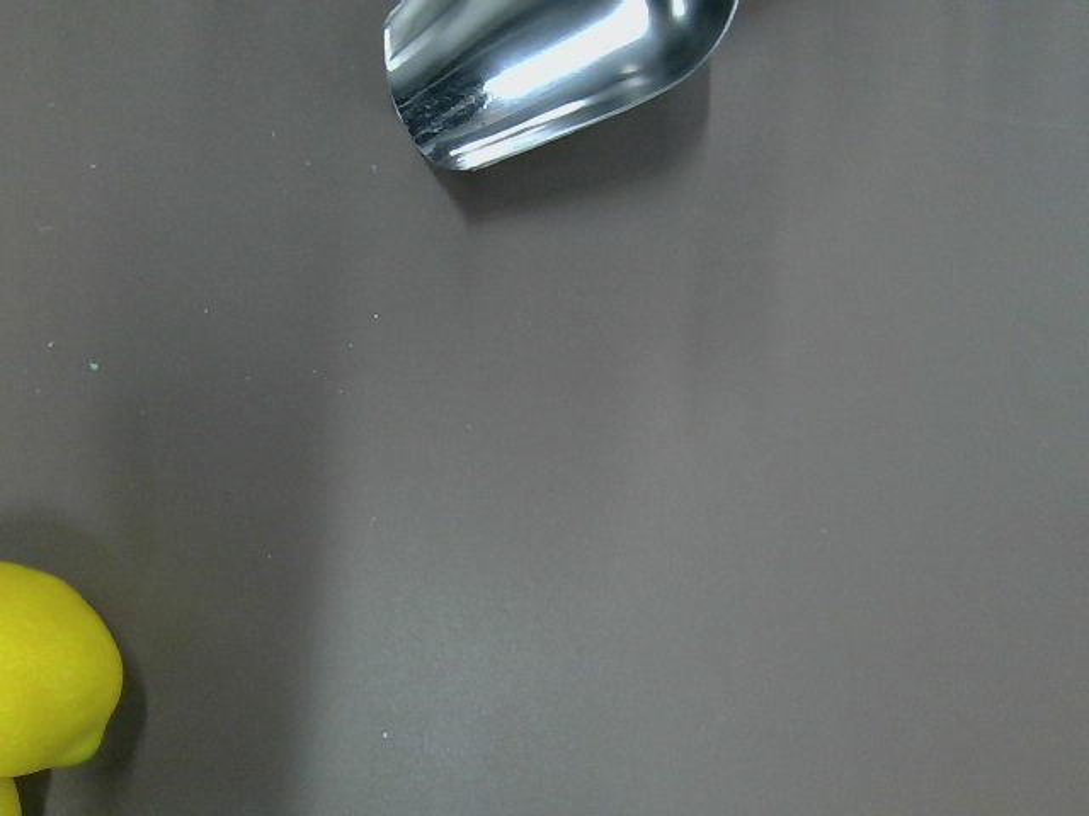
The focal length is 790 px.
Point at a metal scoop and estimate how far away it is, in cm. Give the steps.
Pixel: (494, 77)
Edges: (390, 85), (672, 85)
Span in pixels = 672 - 390 = 282 px
True span: about 11.4 cm
Distance = focal length * true span / span in pixels = 790 * 11.4 / 282 = 31.9 cm
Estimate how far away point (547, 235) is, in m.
0.338
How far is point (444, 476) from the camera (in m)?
0.339
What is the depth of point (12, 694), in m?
0.273
